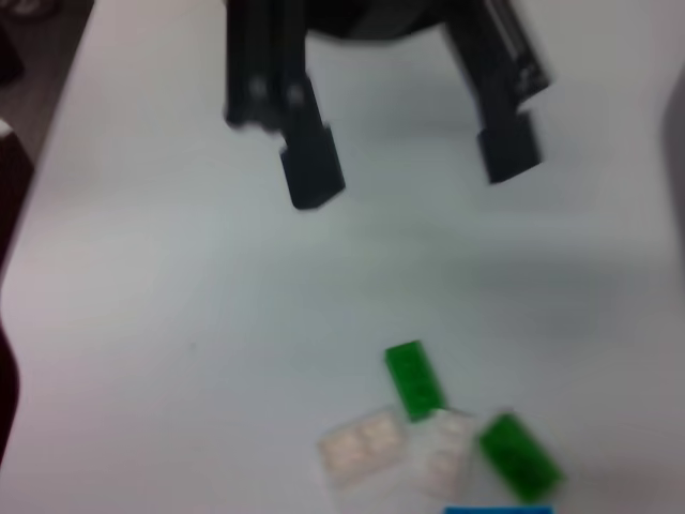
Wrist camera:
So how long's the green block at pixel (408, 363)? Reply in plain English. About 1.3 inches, I think.
